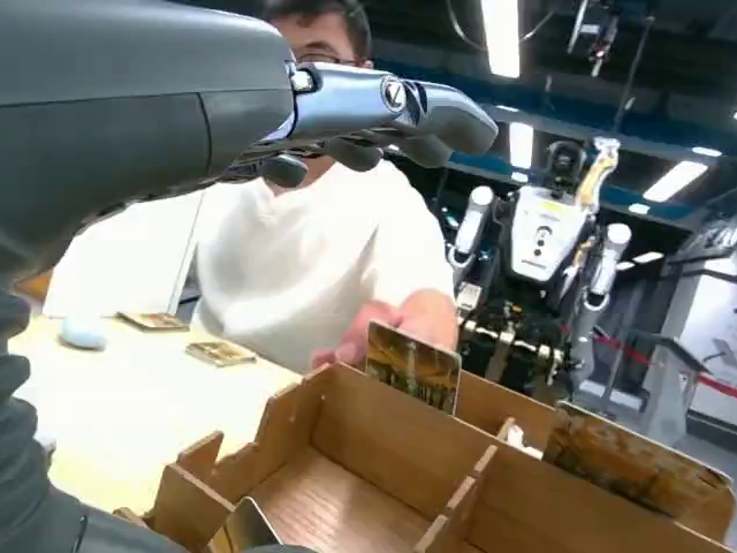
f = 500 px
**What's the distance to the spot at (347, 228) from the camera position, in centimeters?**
72.2 centimeters

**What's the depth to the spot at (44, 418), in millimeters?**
344 millimeters

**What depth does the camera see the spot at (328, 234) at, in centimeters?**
72.2 centimeters

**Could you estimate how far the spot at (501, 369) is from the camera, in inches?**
84.4 inches

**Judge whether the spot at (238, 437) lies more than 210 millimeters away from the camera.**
Yes

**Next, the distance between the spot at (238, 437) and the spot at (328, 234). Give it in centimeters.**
36.5 centimeters

